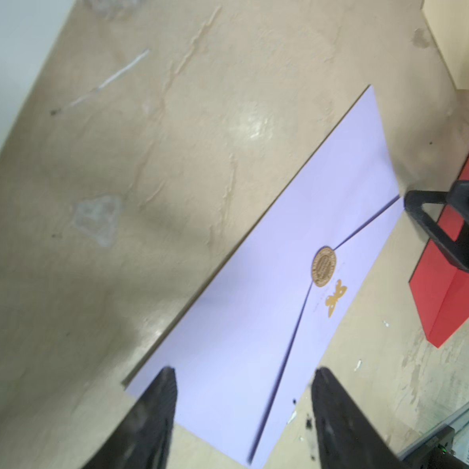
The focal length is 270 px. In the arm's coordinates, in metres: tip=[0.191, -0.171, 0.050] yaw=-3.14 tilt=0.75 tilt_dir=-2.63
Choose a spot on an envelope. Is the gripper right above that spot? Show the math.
Envelope: pixel (245, 345)
Going straight down, the gripper lands at: (197, 337)
Gap right in the image ≈ 0.028 m
Gap up in the image ≈ -0.013 m
Image right, in the arm's axes = (cos(yaw), sin(yaw)) = (cos(-3.14), sin(-3.14)) = (-1.000, -0.002)
Image up, in the arm's axes = (-sin(yaw), cos(yaw)) = (0.002, -1.000)
Move = gap right * image right + gap up * image up = 0.028 * (-1.000, -0.002) + (-0.013) * (0.002, -1.000) = (-0.028, 0.013) m
New position = tip + move = (0.191, -0.171) + (-0.028, 0.013) = (0.163, -0.158) m
Distance to move = sqrt((-0.028)^2 + 0.013^2) = 0.031 m
Lined up (within 0.02 m)? 0.031 >= 0.02, so no
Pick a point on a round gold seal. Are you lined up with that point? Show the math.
Round gold seal: pixel (324, 262)
Going straight down, the gripper lands at: (197, 337)
Gap right in the image ≈ 0.093 m
Gap up in the image ≈ 0.020 m
Image right, in the arm's axes = (cos(yaw), sin(yaw)) = (cos(-3.14), sin(-3.14)) = (-1.000, -0.002)
Image up, in the arm's axes = (-sin(yaw), cos(yaw)) = (0.002, -1.000)
Move = gap right * image right + gap up * image up = 0.093 * (-1.000, -0.002) + 0.020 * (0.002, -1.000) = (-0.093, -0.020) m
New position = tip + move = (0.191, -0.171) + (-0.093, -0.020) = (0.098, -0.191) m
Distance to move = sqrt((-0.093)^2 + (-0.020)^2) = 0.095 m
Lined up (within 0.02 m)? 0.095 >= 0.02, so no
